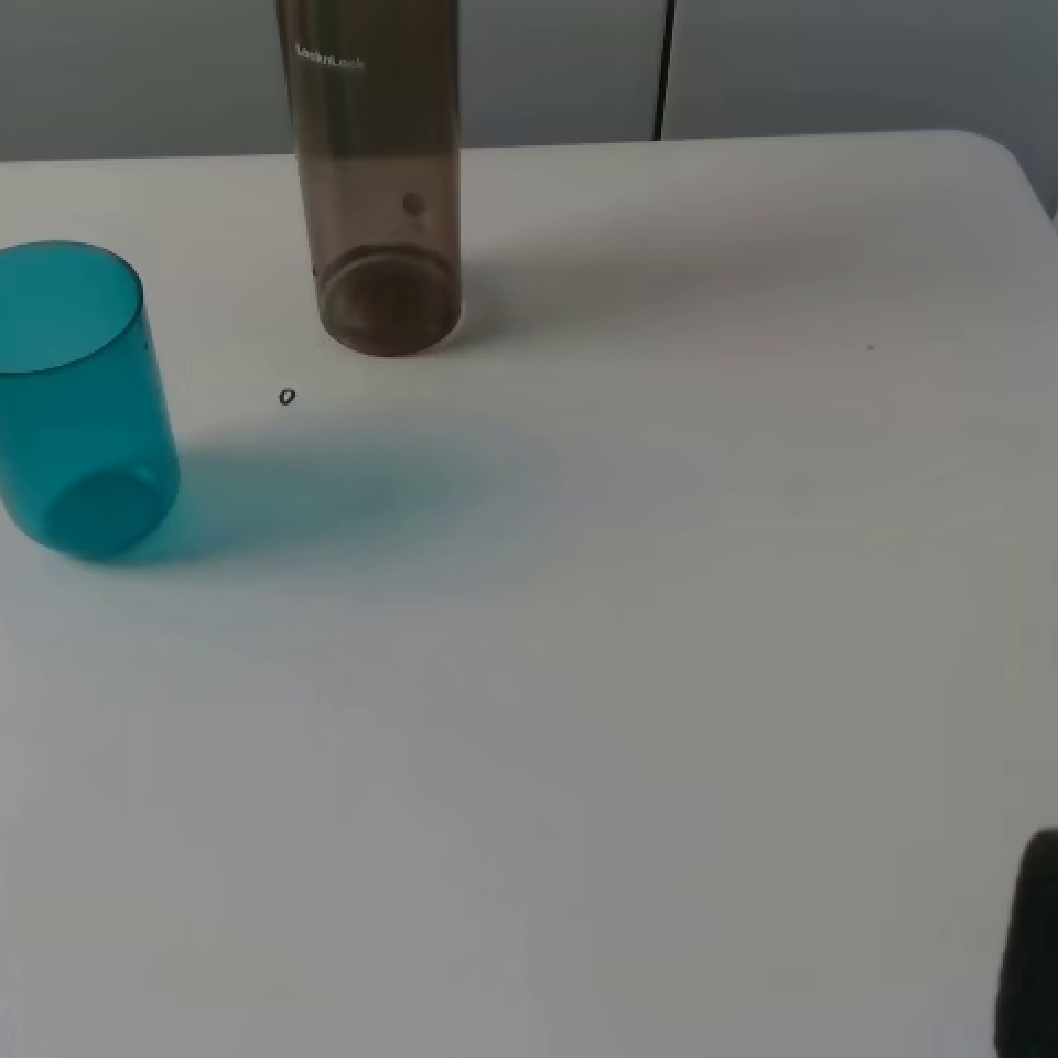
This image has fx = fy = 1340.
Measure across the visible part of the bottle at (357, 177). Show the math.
True size: about 6.1 cm
Edge pixels: (301, 179), (457, 176)
Apparent size = sqrt((457 - 301)^2 + (179 - 176)^2) = 156 px
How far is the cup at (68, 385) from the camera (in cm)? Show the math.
True size: about 11.2 cm
Edge pixels: (6, 249), (139, 539)
Apparent size = sqrt((139 - 6)^2 + (539 - 249)^2) = 319 px
Depth = focal length * true size / apparent size = 1340 * 11.2 / 319 = 47.0 cm
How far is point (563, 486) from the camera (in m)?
0.52
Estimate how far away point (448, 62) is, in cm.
48.7
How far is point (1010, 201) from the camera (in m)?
0.64
